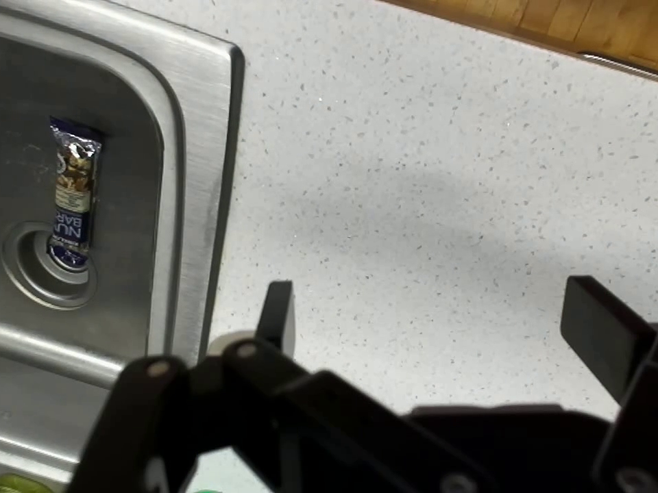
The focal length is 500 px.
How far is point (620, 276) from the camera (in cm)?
32.2
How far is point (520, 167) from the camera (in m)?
0.30
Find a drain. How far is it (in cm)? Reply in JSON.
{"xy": [59, 288], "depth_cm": 59.7}
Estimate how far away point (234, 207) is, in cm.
34.1
